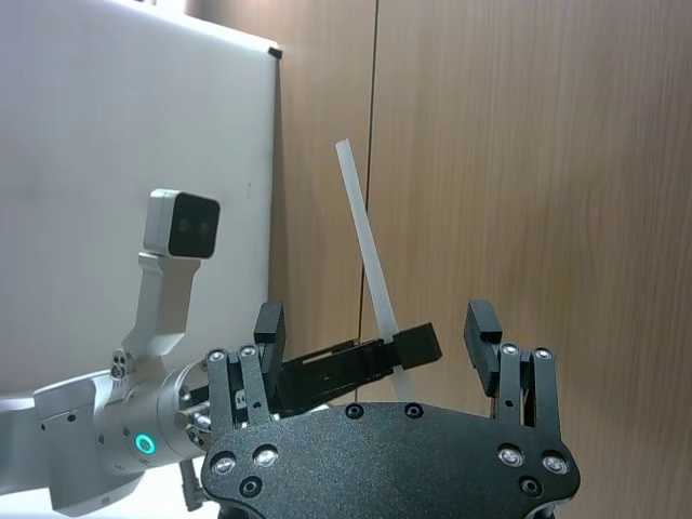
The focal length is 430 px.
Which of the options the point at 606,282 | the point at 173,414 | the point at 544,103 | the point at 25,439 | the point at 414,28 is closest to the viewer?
the point at 173,414

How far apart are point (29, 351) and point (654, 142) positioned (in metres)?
0.903

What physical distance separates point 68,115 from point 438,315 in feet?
2.169

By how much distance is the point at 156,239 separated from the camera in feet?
0.866

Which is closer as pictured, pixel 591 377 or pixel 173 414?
pixel 173 414

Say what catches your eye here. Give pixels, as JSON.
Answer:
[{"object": "straw", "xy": [372, 273]}]

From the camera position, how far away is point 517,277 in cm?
42.0

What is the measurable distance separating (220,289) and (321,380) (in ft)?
2.328

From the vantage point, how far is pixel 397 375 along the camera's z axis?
0.810 feet

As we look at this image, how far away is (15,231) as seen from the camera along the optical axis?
26.50 inches

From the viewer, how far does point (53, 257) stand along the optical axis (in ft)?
2.321

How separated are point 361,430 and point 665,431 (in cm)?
32.1

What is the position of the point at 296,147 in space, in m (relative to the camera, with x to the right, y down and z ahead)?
(-0.097, -0.211, 0.801)

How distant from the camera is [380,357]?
0.243 meters

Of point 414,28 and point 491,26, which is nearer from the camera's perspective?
point 491,26

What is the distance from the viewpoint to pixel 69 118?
0.685 meters

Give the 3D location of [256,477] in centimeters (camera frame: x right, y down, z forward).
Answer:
(-2.2, 5.3, 10.3)

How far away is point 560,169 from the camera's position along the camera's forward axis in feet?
1.242
